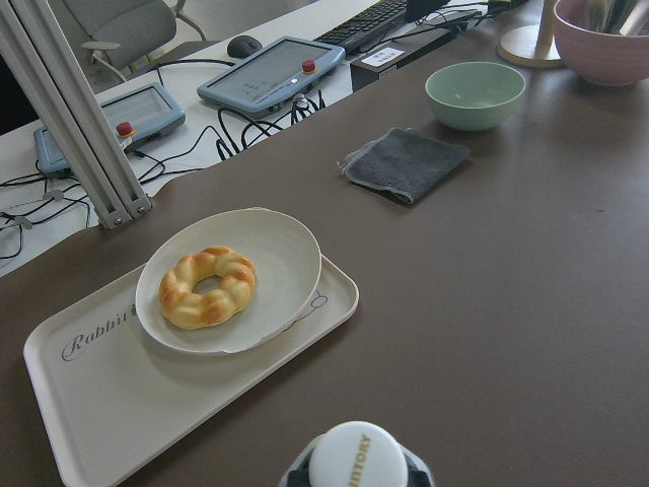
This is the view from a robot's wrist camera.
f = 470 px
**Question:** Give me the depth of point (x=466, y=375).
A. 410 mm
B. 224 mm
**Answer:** A. 410 mm

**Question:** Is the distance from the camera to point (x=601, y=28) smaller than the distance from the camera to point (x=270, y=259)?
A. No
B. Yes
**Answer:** A. No

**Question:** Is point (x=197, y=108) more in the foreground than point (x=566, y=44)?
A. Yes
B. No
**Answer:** B. No

